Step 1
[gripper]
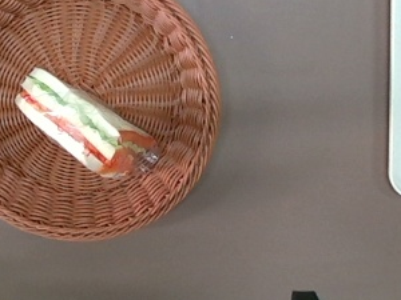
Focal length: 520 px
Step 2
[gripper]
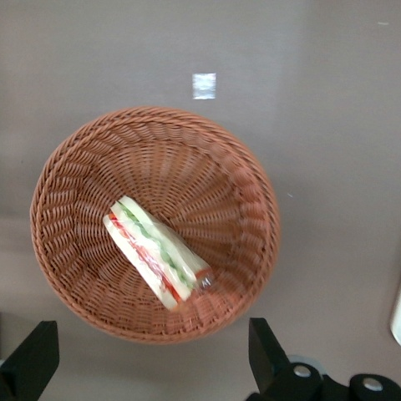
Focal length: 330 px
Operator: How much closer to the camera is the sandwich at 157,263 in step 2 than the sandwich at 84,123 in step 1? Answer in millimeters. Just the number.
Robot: 140
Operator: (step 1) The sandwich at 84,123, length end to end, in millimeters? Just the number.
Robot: 161
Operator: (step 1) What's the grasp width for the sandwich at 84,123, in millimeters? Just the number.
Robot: 54
